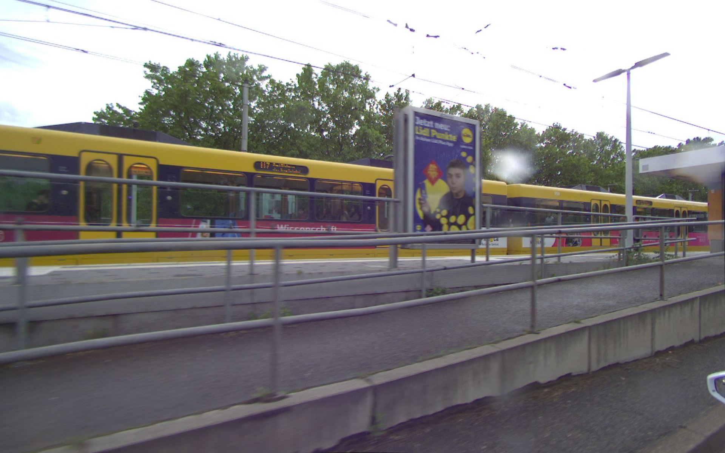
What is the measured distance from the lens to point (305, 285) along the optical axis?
4.14 m

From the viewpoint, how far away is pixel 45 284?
9.97 feet

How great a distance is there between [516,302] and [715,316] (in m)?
2.95

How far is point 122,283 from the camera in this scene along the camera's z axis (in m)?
3.30

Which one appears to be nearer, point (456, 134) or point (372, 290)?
point (372, 290)

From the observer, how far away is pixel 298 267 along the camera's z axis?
4.15 meters

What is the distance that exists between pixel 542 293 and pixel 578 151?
5176cm

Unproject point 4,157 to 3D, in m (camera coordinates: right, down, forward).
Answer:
(-8.64, -1.66, 8.90)

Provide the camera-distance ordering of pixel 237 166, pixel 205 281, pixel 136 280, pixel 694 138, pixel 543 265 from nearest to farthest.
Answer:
pixel 136 280, pixel 205 281, pixel 543 265, pixel 237 166, pixel 694 138

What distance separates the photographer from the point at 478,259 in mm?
6529

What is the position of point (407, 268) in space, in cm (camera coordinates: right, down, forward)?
(54, 48, 477)

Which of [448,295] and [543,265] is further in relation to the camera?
[543,265]

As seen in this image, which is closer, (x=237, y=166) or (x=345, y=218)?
(x=237, y=166)

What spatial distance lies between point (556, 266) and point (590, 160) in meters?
54.9

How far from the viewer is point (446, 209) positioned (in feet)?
17.6

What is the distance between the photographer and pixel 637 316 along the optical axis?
4.10 metres

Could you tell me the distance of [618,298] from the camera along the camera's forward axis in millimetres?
4501

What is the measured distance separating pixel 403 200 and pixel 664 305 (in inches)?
131

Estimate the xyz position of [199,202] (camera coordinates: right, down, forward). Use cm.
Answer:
(-398, -61, 896)

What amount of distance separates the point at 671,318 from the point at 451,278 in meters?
2.65

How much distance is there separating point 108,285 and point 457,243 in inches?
165

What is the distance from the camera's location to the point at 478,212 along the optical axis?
5.69m

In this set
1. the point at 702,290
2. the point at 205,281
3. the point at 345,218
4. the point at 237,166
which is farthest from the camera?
the point at 345,218
